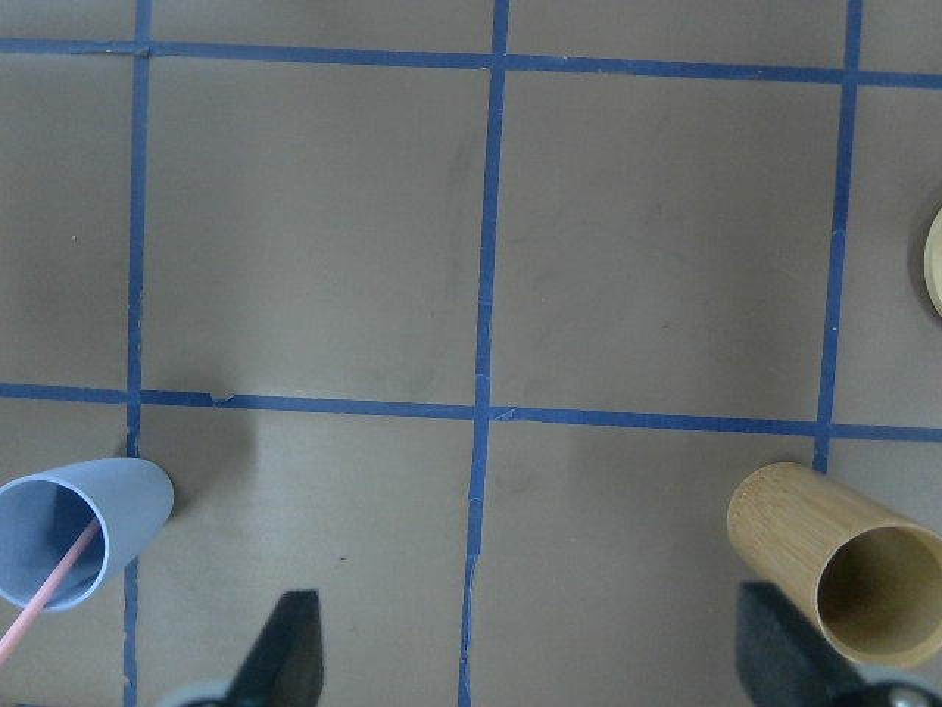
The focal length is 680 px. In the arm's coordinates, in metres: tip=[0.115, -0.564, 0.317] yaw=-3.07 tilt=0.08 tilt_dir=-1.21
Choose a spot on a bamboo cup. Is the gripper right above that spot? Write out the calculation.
Bamboo cup: pixel (858, 566)
Where the gripper would land: (504, 430)
Offset right in the picture ~ 0.226 m
Offset up in the picture ~ -0.087 m
Picture right, in the arm's axes = (cos(yaw), sin(yaw)) = (cos(-3.07), sin(-3.07)) = (-0.997, -0.072)
Picture up, in the arm's axes = (-sin(yaw), cos(yaw)) = (0.072, -0.997)
Move = offset right * picture right + offset up * picture up = 0.226 * (-0.997, -0.072) + (-0.087) * (0.072, -0.997) = (-0.232, 0.070) m
Goal = tip + move = (0.115, -0.564) + (-0.232, 0.070) = (-0.117, -0.494) m
Length of the move = sqrt((-0.232)**2 + 0.070**2) = 0.242 m
Lined up (within 0.02 m)? 0.242 >= 0.02, so no
